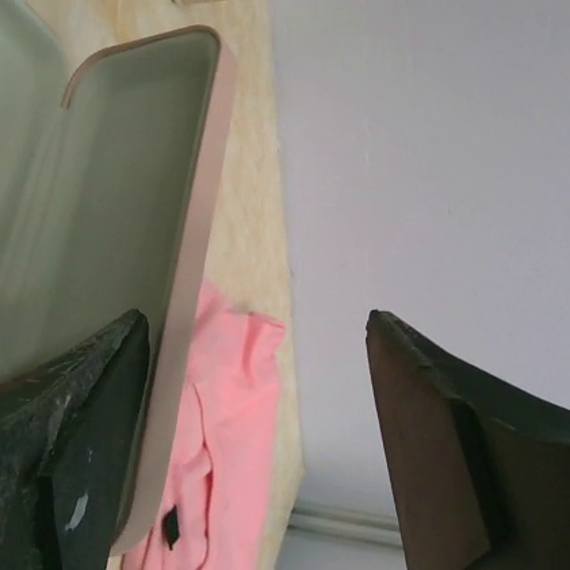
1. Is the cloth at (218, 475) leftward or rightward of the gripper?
left
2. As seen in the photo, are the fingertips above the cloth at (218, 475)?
yes
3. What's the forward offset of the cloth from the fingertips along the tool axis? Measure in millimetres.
29
